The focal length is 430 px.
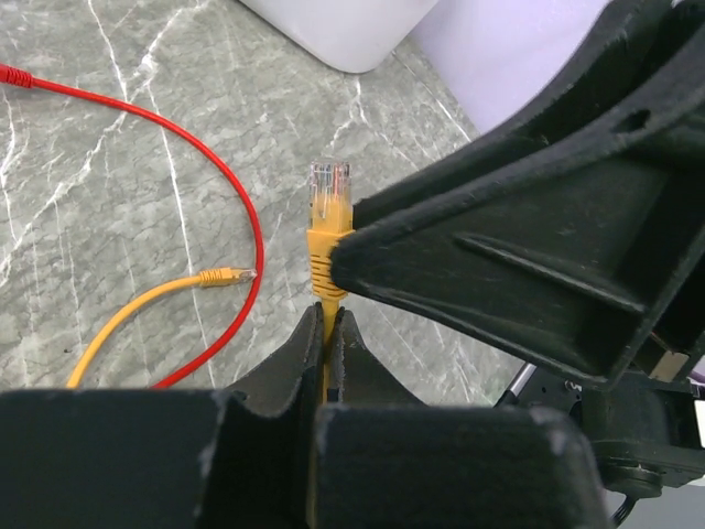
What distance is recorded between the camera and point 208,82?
15.19 inches

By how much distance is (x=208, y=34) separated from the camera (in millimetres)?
406

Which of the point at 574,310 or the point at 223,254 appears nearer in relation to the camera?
the point at 574,310

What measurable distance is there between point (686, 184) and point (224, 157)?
1.101 ft

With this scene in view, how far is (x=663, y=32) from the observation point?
119mm

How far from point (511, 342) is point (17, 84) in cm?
35.3

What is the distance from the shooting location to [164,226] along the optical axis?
1.049 feet

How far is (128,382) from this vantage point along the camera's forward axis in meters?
0.27

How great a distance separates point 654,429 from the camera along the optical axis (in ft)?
0.99

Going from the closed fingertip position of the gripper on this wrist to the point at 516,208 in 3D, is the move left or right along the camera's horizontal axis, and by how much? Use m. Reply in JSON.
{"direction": "right", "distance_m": 0.046}

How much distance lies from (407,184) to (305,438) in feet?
0.31

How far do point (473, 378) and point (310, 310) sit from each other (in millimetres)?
322

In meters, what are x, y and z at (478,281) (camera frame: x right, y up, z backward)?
(0.034, -0.004, -0.114)

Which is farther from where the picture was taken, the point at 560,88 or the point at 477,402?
the point at 477,402

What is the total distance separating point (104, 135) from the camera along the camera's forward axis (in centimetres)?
32.1

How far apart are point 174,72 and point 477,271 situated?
36.2cm

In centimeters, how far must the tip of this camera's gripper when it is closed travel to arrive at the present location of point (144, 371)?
18.9

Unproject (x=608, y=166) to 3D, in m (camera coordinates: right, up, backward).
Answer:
(0.060, 0.023, -0.100)

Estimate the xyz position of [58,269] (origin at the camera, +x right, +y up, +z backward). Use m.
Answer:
(-0.188, -0.001, -0.275)

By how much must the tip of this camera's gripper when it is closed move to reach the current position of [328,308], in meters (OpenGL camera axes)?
(-0.001, 0.005, 0.013)

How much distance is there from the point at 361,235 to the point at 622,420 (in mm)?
303

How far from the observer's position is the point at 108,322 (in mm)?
277

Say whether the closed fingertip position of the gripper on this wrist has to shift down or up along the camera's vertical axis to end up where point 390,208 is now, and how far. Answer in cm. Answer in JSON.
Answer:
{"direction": "up", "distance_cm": 3.6}

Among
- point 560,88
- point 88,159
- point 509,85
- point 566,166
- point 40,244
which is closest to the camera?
point 566,166

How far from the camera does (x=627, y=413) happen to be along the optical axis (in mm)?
313

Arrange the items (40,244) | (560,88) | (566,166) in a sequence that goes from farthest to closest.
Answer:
(40,244)
(560,88)
(566,166)
